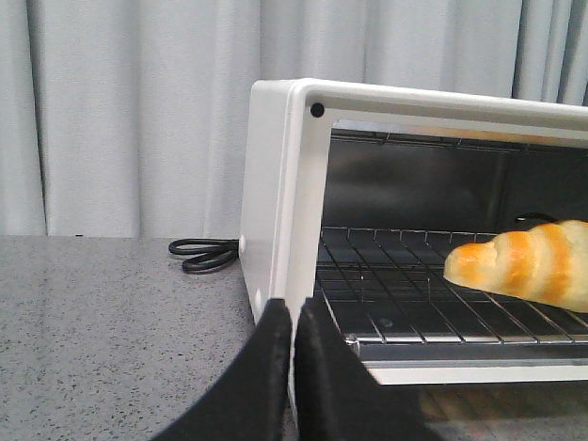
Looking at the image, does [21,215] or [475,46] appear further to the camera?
[475,46]

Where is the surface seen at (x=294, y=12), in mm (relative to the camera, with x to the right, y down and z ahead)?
(1, -266, 585)

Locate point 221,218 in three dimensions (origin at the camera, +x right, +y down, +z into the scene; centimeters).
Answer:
(-9.5, -0.3, 61.0)

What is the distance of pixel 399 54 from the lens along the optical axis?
1.987 feet

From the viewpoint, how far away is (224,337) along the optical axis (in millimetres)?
380

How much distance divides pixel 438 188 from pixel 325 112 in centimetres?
31.2

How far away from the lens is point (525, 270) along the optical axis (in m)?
0.295

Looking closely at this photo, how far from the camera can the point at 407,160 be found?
1.669 ft

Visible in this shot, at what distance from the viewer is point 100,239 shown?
57.1cm

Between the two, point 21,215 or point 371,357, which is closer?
point 371,357

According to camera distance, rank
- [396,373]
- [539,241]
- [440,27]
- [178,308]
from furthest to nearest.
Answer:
[440,27]
[178,308]
[539,241]
[396,373]

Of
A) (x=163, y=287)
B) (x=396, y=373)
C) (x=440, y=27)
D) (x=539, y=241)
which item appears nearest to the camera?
(x=396, y=373)

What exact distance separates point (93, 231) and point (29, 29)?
23.9 centimetres

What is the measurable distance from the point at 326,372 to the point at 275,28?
576mm

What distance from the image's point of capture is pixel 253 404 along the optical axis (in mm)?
70

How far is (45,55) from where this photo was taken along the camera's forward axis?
1.669ft

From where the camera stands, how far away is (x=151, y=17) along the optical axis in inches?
21.40

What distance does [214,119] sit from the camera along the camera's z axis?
0.569 m

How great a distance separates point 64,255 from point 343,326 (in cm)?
33.3

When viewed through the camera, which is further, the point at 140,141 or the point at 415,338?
the point at 140,141

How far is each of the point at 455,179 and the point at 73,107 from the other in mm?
443

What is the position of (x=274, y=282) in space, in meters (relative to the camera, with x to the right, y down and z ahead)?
(-0.012, 0.037, 0.275)

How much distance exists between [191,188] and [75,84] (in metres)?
0.179
